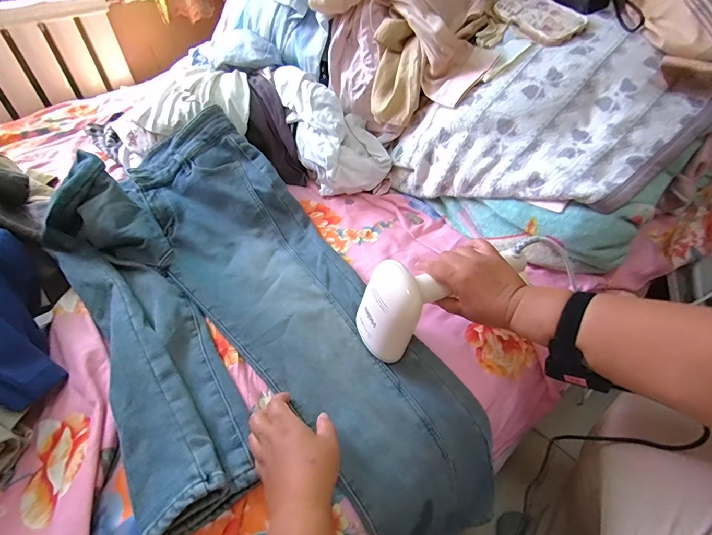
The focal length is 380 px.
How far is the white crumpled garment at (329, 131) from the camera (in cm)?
76.7
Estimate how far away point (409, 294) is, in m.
0.489
